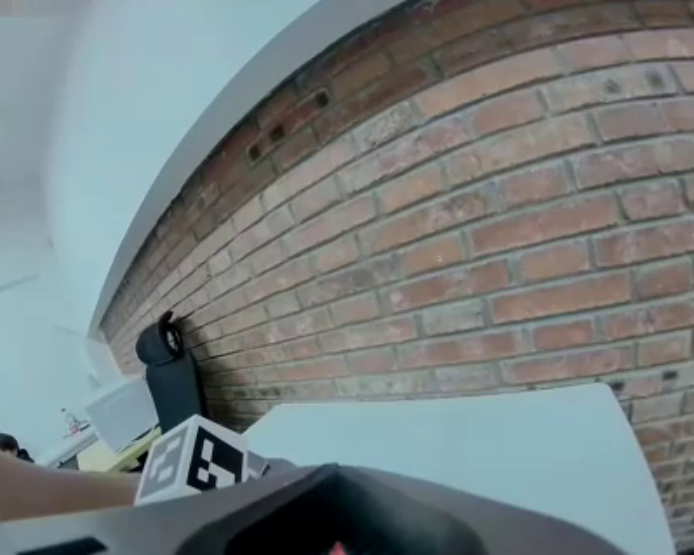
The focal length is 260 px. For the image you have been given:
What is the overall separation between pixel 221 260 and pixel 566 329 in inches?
30.39

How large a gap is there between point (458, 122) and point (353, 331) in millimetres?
409

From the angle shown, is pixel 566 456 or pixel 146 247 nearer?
pixel 566 456

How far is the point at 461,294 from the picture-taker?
0.41m

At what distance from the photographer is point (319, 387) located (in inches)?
23.70

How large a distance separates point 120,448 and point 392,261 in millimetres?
1284

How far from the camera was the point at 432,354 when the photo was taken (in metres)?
0.45

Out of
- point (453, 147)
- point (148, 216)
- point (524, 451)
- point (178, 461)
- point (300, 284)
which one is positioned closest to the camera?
point (178, 461)

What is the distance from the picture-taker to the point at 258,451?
0.48 m

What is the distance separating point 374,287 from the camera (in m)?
0.49

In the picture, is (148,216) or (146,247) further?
(146,247)

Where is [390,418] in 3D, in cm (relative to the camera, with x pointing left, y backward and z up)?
(-8.5, -45.1, -26.8)

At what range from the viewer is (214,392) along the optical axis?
0.88m

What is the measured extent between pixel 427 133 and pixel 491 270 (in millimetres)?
235

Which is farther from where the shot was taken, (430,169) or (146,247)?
(146,247)

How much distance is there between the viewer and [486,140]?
35.6 centimetres

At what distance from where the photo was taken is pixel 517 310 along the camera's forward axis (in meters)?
0.37

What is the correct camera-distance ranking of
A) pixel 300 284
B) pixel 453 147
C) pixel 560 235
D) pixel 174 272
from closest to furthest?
pixel 560 235 → pixel 453 147 → pixel 300 284 → pixel 174 272

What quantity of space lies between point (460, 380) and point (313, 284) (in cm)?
34.7

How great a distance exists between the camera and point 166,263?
0.85m

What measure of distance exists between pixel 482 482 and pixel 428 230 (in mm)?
374

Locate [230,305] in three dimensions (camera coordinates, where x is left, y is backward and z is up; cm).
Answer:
(32.7, -70.6, -6.9)

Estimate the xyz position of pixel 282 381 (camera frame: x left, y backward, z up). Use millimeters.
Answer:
(179, -666, -279)
